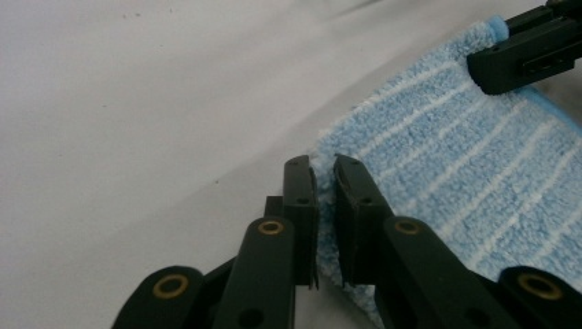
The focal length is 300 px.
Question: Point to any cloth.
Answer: x=466, y=178

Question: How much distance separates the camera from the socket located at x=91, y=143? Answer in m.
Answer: I can't spot any socket.

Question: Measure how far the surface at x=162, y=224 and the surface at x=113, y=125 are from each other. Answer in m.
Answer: 0.045 metres.

